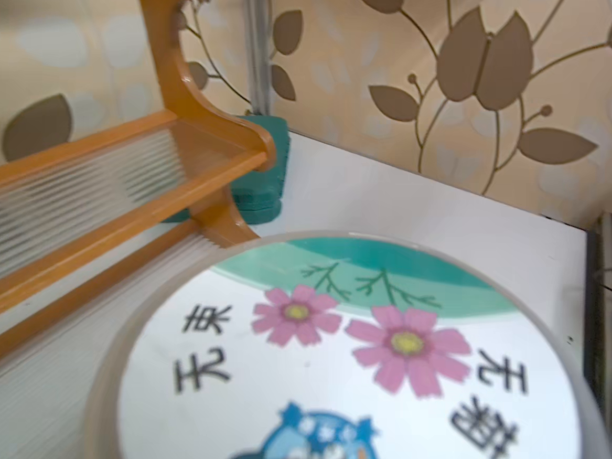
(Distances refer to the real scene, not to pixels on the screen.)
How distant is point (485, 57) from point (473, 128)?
111mm

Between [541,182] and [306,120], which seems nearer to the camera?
[541,182]

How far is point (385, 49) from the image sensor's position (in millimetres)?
638

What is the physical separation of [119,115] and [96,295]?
0.33 metres

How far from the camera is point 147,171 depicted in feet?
1.05

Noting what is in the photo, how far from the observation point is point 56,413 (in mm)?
321

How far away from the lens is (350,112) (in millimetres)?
744

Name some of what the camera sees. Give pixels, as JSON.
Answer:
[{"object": "seed container", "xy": [349, 394]}]

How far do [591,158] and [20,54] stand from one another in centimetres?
82.7

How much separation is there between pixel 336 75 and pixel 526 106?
0.36 metres

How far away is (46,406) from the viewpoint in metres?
0.33

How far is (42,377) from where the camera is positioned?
0.34 m

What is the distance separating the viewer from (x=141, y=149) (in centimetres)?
35.0

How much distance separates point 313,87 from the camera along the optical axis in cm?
77.4

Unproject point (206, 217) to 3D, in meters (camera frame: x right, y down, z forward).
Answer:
(-0.123, -0.014, 0.461)

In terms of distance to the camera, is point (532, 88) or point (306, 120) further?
point (306, 120)

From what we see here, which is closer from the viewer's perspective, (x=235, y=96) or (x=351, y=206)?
(x=351, y=206)

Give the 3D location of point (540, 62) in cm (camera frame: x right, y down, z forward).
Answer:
(35.9, -24.0, 50.0)
